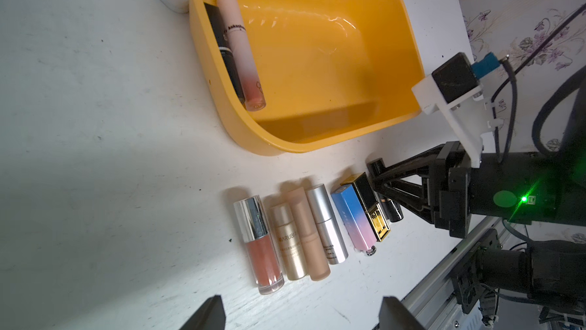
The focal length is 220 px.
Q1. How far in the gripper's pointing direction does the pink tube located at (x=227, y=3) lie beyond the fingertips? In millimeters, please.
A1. 171

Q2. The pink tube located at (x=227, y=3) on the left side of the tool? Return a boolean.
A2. True

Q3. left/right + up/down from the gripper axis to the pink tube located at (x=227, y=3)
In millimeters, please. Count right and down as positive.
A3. [-70, -131]

